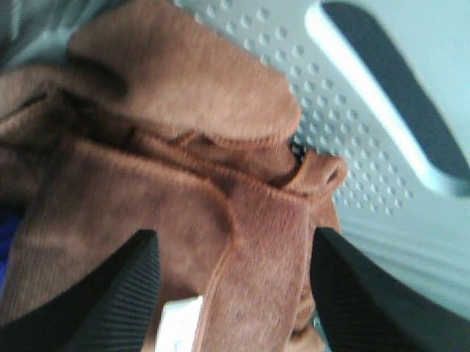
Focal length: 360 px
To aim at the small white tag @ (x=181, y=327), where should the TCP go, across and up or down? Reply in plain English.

Needs 2.0 cm left and 3.9 cm down to point at the small white tag @ (x=181, y=327).

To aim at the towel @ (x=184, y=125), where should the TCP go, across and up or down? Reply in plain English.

Needs 1.9 cm left and 3.4 cm up to point at the towel @ (x=184, y=125).

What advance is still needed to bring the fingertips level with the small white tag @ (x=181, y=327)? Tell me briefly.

Approx. 0.8 cm.

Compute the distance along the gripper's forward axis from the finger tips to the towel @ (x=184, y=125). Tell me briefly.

3.9 cm.

